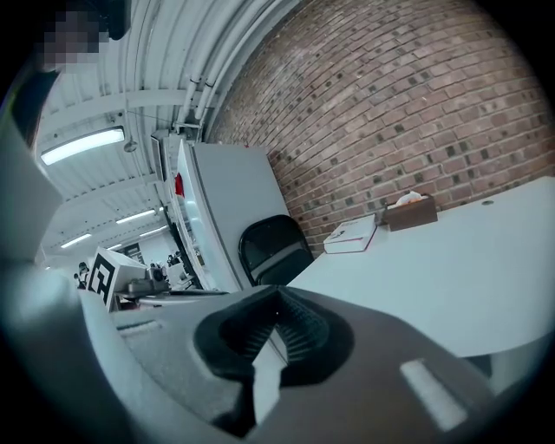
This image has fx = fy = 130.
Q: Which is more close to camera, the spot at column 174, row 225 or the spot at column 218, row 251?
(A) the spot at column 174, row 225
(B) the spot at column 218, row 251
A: (B) the spot at column 218, row 251
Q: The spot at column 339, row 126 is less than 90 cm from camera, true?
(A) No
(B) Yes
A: (B) Yes
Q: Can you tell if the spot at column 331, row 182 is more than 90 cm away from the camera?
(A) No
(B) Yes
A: (A) No
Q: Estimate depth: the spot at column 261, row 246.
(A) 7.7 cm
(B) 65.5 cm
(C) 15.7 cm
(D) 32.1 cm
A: (B) 65.5 cm
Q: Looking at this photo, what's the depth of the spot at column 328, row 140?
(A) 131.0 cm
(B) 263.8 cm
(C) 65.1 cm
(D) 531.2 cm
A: (C) 65.1 cm
